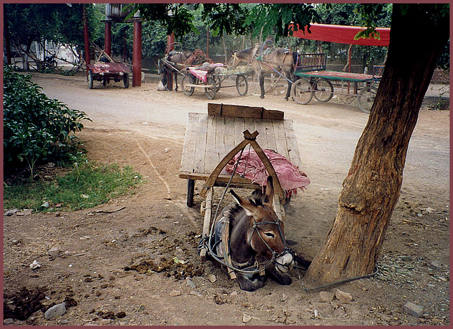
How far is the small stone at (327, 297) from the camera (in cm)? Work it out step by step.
Edge pixels: (318, 297), (334, 297)
Physical span ≈ 13.0 cm
Apparent span = 334 − 318 = 16 px
Focal length ≈ 380 px
Depth = focal length × physical span ÷ apparent span = 380 × 13.0 ÷ 16 = 308.8 cm
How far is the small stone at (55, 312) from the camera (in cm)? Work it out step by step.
Edge pixels: (44, 315), (66, 307)
Physical span ≈ 16.9 cm
Apparent span = √((66 − 44)² + (315 − 307)²) = 23 px
Depth = focal length × physical span ÷ apparent span = 380 × 16.9 ÷ 23 = 279.2 cm
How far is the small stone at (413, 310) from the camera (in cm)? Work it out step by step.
Edge pixels: (403, 305), (423, 313)
Physical span ≈ 16.7 cm
Apparent span = √((423 − 403)² + (313 − 305)²) = 22 px
Depth = focal length × physical span ÷ apparent span = 380 × 16.7 ÷ 22 = 288.5 cm
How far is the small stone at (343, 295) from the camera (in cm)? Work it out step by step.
Edge pixels: (334, 294), (352, 299)
Physical span ≈ 15.4 cm
Apparent span = √((352 − 334)² + (299 − 294)²) = 19 px
Depth = focal length × physical span ÷ apparent span = 380 × 15.4 ÷ 19 = 308.0 cm
